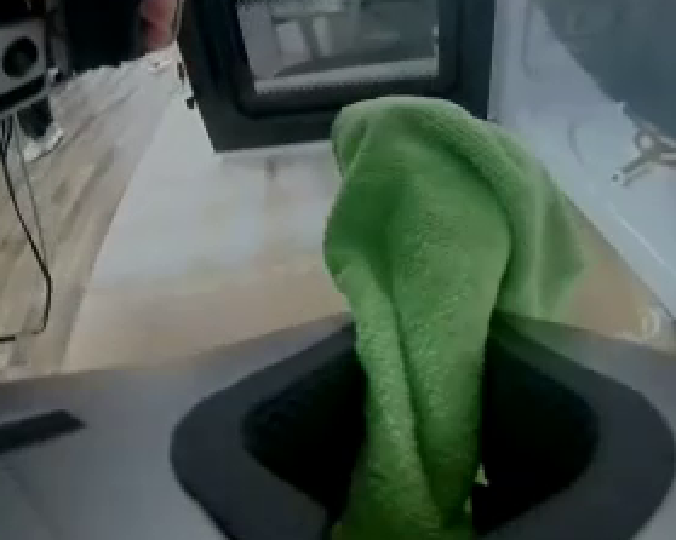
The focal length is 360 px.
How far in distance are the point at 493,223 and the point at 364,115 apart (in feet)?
0.165

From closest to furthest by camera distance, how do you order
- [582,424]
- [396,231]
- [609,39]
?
[582,424], [396,231], [609,39]

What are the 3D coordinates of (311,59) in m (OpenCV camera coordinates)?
(-0.037, -0.222, 0.356)

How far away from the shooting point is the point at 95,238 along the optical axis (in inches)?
60.05

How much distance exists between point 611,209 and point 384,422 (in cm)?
27.4

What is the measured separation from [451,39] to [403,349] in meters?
0.363

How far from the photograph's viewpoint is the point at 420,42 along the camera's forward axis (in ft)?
1.098

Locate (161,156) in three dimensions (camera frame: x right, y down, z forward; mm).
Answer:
(-243, -137, 473)

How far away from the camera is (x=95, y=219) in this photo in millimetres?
1605

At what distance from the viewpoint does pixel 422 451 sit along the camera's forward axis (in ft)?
0.333

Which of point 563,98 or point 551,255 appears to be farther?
point 563,98

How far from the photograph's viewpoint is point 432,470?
10.1cm

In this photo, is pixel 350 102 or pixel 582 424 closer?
pixel 582 424

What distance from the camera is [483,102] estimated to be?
38.2 cm

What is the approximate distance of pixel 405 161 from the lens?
9.7 cm

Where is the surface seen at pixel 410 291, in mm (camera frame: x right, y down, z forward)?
(19, 6, 100)

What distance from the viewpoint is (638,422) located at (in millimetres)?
53

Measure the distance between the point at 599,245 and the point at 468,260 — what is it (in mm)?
265

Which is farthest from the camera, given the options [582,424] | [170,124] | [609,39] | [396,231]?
[170,124]

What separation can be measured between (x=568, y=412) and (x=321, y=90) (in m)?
0.394

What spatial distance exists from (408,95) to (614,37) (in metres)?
0.294

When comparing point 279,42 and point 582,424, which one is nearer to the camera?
point 582,424

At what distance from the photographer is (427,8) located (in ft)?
0.984
